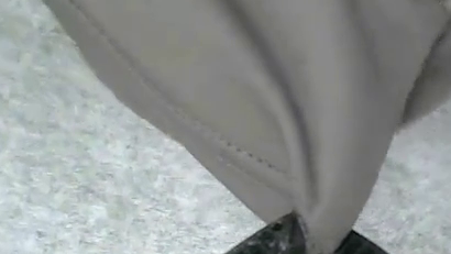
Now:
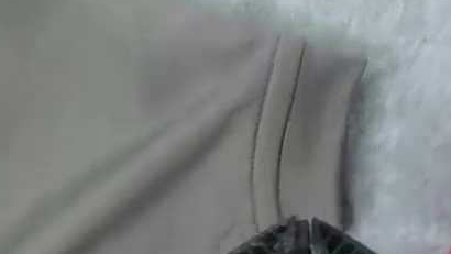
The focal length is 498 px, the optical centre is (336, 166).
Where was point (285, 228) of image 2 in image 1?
on the gripper
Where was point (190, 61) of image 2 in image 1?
out of view
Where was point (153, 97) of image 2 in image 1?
out of view
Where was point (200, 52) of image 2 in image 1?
out of view
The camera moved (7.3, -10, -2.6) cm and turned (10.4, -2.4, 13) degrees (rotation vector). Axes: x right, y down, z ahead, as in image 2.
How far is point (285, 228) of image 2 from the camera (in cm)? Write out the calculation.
In image 1: it moves with the camera, so can't triangulate
Estimated depth ≈ 13.0 cm
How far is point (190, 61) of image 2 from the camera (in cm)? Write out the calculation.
In image 1: out of view, so can't triangulate
Estimated depth ≈ 15.5 cm
